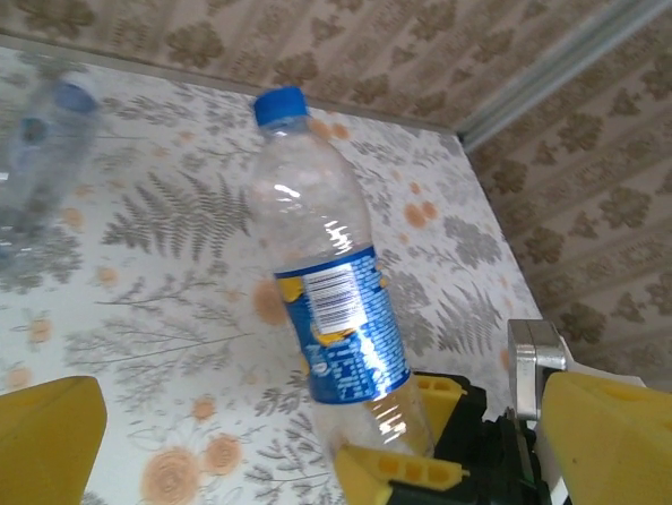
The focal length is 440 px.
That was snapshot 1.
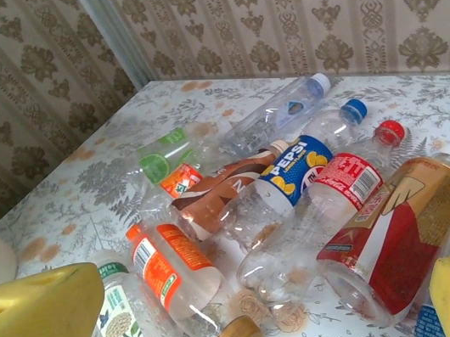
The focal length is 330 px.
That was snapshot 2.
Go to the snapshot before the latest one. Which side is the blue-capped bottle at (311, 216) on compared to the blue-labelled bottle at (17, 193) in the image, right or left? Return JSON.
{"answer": "right"}
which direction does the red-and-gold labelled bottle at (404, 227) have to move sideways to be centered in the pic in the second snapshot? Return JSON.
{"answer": "left"}
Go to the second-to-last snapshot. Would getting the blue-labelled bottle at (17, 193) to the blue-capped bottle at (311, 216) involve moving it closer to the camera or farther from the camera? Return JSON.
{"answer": "closer"}
